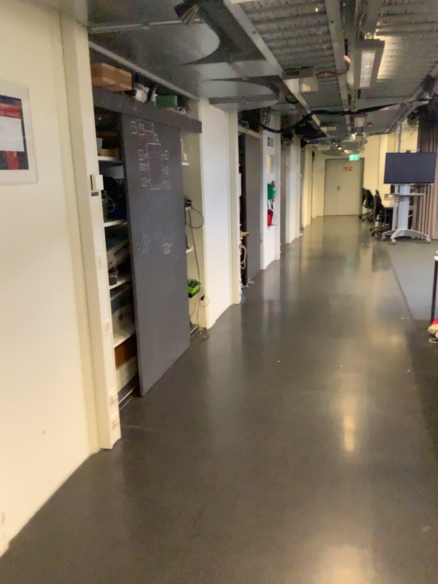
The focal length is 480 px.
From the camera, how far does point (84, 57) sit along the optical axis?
2346 millimetres

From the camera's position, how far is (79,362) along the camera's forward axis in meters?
2.59

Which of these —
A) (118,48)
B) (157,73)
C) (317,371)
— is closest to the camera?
(118,48)

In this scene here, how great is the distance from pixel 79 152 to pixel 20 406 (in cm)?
125

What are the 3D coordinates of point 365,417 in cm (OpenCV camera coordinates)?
(91, 79, 302)

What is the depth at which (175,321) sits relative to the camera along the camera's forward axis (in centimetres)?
404

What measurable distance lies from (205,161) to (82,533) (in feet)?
11.2

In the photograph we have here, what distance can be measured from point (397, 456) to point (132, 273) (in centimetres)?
194

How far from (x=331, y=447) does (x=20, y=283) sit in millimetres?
1844

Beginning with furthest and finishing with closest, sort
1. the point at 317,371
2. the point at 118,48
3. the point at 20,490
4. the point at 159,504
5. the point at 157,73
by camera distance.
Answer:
the point at 317,371
the point at 157,73
the point at 118,48
the point at 159,504
the point at 20,490

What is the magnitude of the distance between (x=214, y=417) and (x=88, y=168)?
169 centimetres

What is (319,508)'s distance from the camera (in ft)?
7.25

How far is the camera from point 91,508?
2.26 metres

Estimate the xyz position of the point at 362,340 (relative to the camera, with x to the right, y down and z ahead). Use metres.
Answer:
(1.30, 0.45, 4.41)

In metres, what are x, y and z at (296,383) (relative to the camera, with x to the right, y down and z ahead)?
(0.56, 0.68, 3.56)

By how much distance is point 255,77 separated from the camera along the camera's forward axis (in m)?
3.42

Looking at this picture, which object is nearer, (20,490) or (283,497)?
(20,490)

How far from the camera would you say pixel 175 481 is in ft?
8.03

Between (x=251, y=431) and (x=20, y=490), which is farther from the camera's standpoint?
(x=251, y=431)

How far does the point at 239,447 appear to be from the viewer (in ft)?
9.00

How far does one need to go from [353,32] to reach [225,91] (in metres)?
1.73

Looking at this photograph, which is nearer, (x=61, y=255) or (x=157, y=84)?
(x=61, y=255)

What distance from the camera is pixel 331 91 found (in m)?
3.58
